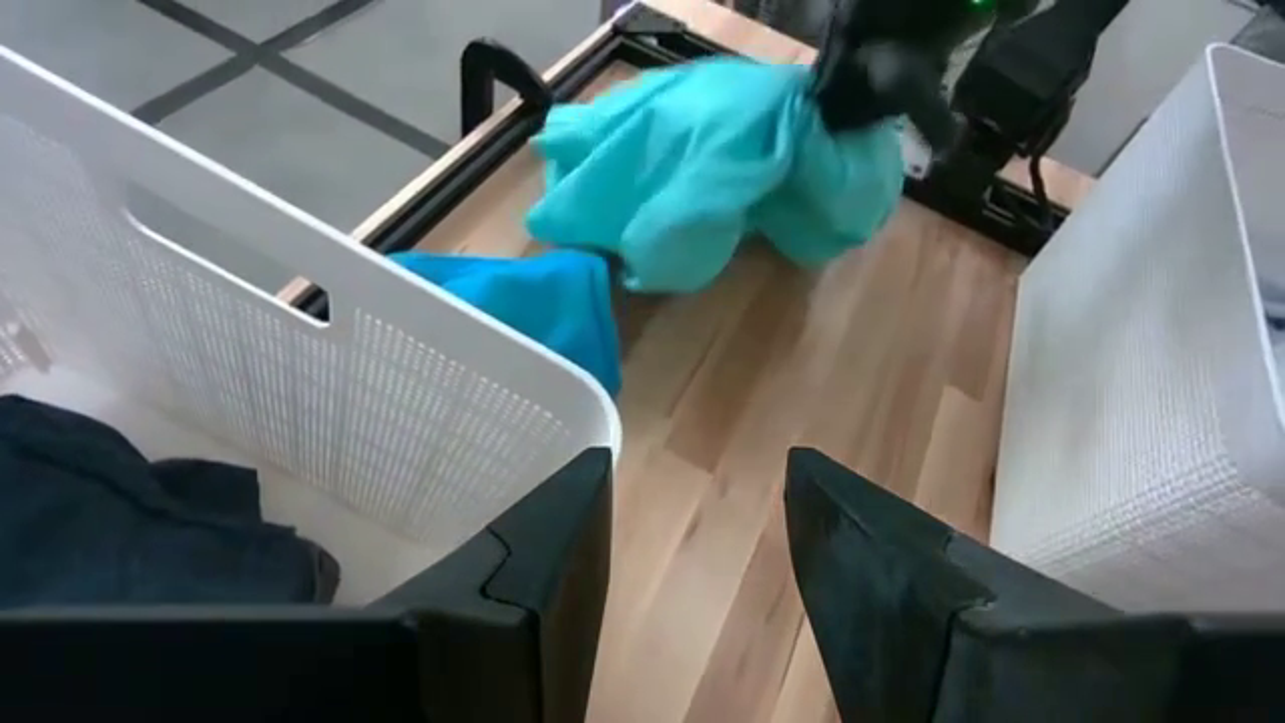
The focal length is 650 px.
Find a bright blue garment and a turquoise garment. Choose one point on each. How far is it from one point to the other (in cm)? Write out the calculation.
Bright blue garment: pixel (543, 292), depth ≈ 42.1 cm
Turquoise garment: pixel (697, 159), depth ≈ 42.2 cm
Gap in the image plane ≈ 13.2 cm
Depth gap = 42.2 − 42.1 = 0.1 cm
Distance = √(gap in the image plane² + depth gap²) = √(13.2² + 0.1²) = 13.2 cm
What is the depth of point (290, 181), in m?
1.724
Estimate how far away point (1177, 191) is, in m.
0.389
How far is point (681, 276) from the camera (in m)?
0.443
